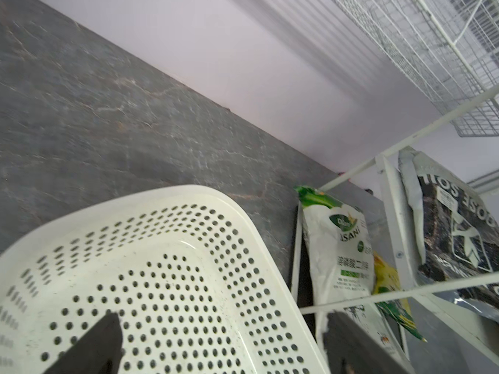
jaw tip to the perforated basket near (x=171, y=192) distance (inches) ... 6.2
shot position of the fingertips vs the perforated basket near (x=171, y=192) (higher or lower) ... lower
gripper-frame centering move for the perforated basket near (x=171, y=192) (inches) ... left: 1.9 / down: 1.0
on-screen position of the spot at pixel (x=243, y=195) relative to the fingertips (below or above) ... above
